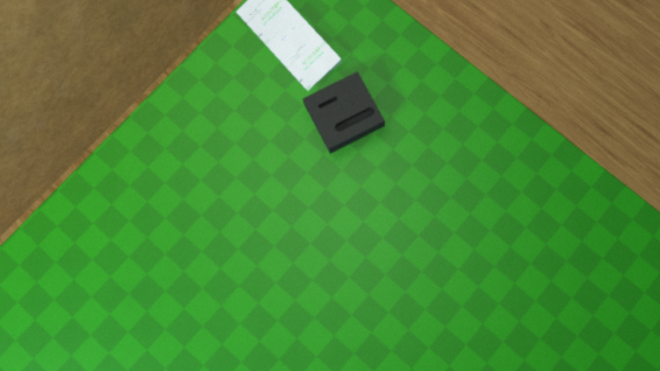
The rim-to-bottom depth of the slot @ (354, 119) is 1.2 cm.
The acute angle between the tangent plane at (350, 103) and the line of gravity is 90 deg.
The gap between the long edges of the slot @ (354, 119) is 1.1 cm.
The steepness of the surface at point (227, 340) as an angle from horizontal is 0 deg.
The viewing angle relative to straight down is 11 deg.
